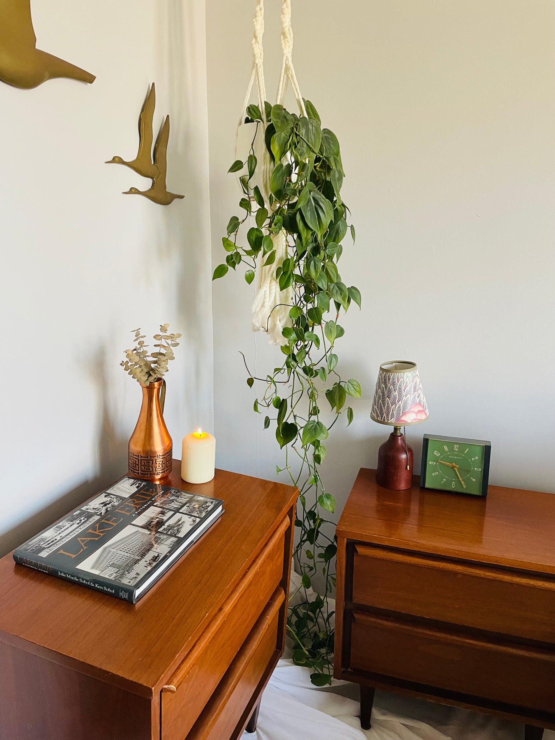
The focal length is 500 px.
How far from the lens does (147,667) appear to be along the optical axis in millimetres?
666

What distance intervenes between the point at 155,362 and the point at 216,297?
54 cm

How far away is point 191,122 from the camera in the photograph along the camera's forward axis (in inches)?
56.7

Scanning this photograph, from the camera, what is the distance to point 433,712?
140 cm

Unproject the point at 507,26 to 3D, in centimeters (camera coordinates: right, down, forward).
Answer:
(57, -85, 124)

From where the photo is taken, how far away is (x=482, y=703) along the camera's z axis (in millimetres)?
1198

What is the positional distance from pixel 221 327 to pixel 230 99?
68cm

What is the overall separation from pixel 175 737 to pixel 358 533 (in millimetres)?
579

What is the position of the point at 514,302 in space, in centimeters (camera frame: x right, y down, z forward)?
(64, -18, 136)

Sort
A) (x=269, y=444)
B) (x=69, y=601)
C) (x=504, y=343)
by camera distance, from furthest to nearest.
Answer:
1. (x=269, y=444)
2. (x=504, y=343)
3. (x=69, y=601)

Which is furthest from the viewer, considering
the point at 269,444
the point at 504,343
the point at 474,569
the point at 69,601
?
the point at 269,444

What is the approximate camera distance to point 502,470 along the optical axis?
146cm

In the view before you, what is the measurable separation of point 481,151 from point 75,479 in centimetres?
129

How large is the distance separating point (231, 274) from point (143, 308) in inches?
15.4

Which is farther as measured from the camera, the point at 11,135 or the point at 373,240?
the point at 373,240

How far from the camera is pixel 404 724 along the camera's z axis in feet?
4.41

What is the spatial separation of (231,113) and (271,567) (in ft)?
4.17

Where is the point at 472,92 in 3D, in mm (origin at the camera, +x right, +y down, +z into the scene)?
(504, -716, 1292)

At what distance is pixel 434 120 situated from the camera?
1333 millimetres

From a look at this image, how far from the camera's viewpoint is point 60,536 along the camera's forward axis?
90 centimetres

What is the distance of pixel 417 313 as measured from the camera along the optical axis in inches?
56.9

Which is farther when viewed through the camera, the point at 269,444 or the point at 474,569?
the point at 269,444

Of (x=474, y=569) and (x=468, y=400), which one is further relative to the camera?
(x=468, y=400)
